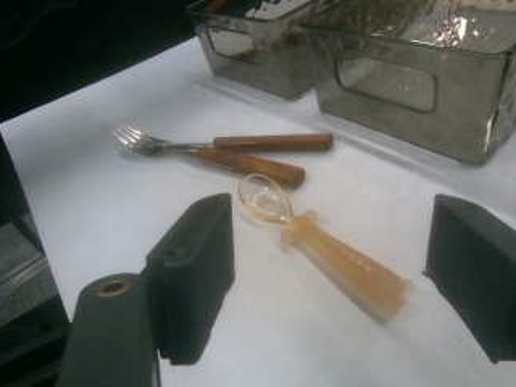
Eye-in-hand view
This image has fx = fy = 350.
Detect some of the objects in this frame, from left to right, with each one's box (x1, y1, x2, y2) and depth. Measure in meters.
1. clear gray plastic bin: [187, 0, 332, 98]; 0.320 m
2. wooden handle fork: [213, 134, 334, 152]; 0.274 m
3. translucent orange spoon: [239, 174, 411, 321]; 0.170 m

